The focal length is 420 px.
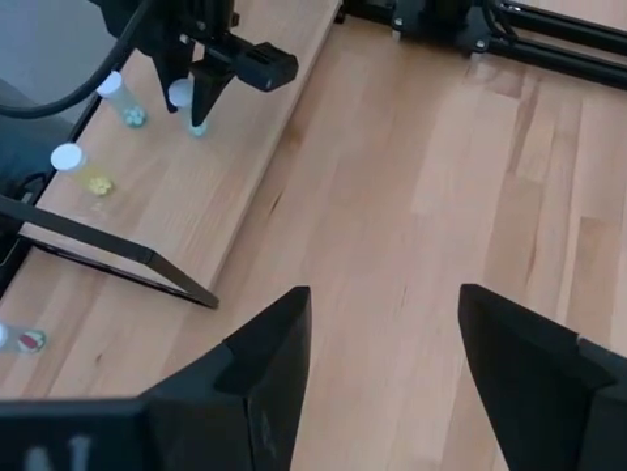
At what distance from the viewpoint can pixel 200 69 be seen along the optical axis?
371 millimetres

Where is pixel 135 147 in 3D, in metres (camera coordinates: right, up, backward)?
(-0.186, 0.093, -0.462)

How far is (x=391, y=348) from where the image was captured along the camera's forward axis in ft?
1.393

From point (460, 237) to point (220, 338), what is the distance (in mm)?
276

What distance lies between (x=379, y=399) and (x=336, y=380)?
0.046 metres

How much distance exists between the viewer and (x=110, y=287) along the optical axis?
1.518 feet

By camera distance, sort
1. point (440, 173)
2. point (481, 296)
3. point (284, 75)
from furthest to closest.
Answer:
point (440, 173), point (284, 75), point (481, 296)

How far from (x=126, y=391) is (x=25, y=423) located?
444 mm

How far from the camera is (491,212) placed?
46.4cm

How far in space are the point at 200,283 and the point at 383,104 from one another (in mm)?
302

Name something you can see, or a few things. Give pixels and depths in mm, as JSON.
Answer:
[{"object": "wooden shelf", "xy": [214, 156], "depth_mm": 454}]

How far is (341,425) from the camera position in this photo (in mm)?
405

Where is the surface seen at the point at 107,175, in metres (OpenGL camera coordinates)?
(-0.209, 0.061, -0.453)

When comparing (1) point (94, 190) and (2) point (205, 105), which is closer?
(2) point (205, 105)

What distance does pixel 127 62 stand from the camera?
0.501 meters

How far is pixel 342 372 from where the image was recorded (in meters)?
0.420

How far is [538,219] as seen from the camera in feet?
1.502

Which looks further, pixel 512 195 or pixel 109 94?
pixel 512 195
